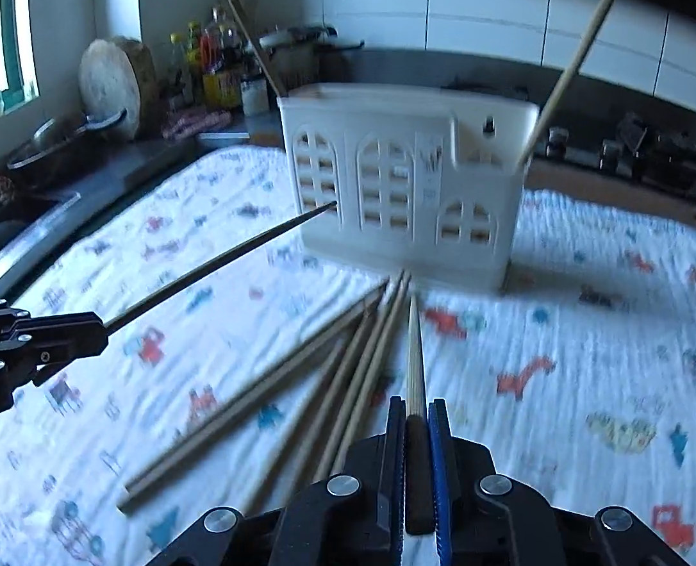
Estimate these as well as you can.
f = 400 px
> How far away does pixel (354, 170) sit from the point where this was shot?
around 0.285 m
> Between pixel (154, 392) and pixel (219, 179), which is nearer the lens?
pixel (154, 392)
> How far away from the viewer does pixel (298, 422) sit?
around 0.222 m
